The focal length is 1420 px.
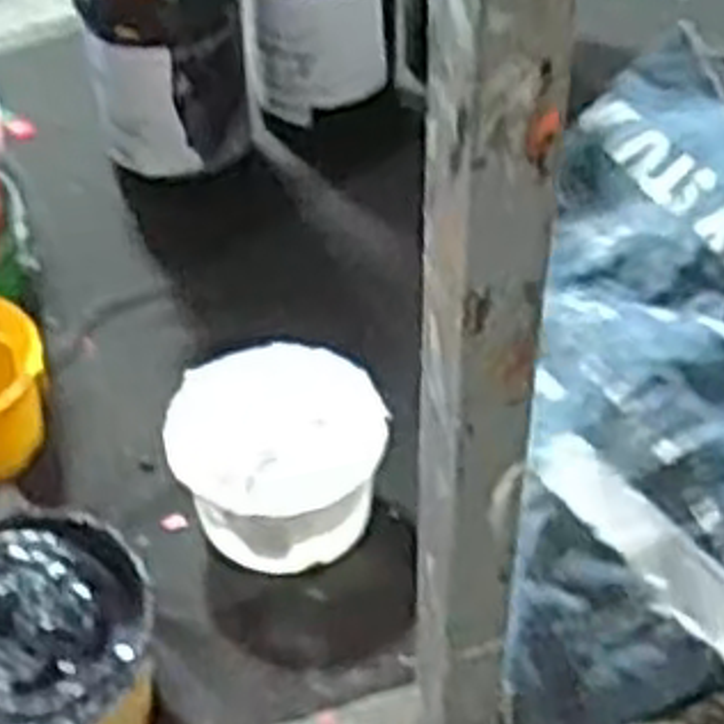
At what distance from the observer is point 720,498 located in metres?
0.768

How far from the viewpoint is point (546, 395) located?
2.604 ft

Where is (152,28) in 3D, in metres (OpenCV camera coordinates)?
(-0.134, -0.212, 0.913)

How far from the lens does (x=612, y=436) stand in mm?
771

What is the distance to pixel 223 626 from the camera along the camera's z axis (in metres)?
0.762

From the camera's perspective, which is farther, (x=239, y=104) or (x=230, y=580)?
(x=239, y=104)

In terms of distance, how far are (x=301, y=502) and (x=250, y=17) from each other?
0.371 m

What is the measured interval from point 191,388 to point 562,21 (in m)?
0.448

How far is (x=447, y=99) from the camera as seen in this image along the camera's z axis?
40.2 cm

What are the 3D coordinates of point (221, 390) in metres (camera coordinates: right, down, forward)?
(-0.079, 0.016, 0.798)

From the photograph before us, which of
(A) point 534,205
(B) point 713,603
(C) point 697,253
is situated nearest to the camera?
(A) point 534,205

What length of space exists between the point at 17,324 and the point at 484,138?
519mm

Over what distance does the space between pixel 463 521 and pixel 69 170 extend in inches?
24.02

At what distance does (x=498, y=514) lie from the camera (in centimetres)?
53.2

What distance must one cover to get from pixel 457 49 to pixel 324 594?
1.506 ft

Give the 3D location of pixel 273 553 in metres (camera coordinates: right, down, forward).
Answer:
(-0.048, 0.104, 0.771)

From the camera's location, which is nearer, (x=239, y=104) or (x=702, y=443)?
(x=702, y=443)

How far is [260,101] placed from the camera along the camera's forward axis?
1.034 meters

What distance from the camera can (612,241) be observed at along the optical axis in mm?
879

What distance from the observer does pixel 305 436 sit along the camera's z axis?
0.827 m

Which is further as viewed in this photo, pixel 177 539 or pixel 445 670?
pixel 177 539

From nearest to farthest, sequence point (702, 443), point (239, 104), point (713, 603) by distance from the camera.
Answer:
point (713, 603), point (702, 443), point (239, 104)

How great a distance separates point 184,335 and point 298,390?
0.138m
